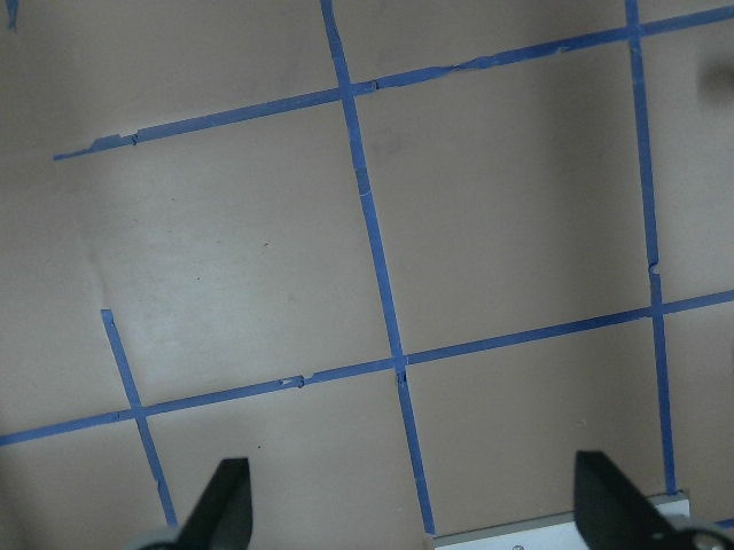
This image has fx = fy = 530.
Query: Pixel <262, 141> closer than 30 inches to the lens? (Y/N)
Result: Y
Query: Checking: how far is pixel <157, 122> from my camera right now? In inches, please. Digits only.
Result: 17.3
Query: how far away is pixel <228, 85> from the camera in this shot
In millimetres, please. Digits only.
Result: 434
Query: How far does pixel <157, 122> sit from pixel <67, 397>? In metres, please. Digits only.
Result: 0.267
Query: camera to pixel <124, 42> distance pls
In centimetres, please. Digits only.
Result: 42.5
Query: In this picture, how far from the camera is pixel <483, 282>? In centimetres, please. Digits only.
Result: 47.5
